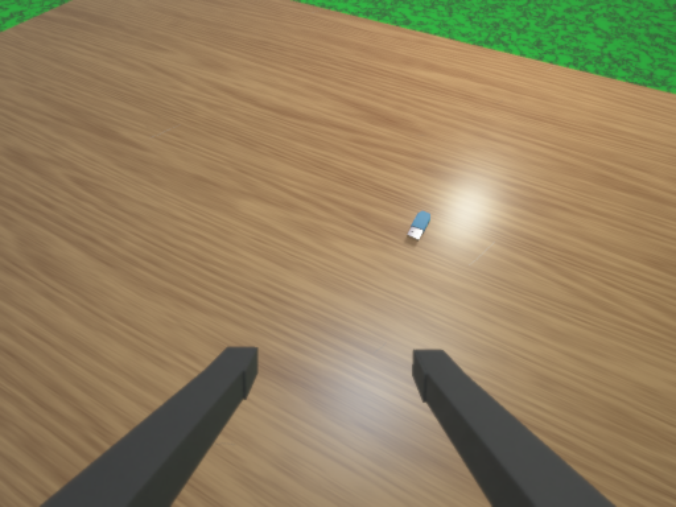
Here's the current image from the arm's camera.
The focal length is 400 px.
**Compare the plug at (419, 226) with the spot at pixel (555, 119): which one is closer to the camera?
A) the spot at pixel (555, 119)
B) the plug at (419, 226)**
B)

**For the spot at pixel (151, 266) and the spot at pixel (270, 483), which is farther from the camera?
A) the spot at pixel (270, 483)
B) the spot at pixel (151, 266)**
B)

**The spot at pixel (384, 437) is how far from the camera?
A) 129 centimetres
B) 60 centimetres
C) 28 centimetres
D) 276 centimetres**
C)

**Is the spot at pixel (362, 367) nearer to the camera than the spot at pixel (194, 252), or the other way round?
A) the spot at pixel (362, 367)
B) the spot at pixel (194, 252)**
A)

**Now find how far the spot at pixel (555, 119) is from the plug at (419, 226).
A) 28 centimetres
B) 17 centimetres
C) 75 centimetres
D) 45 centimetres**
A)

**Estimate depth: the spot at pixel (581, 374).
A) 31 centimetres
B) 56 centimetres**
A)

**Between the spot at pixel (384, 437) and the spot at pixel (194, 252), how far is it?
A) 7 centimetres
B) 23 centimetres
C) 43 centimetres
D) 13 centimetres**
B)

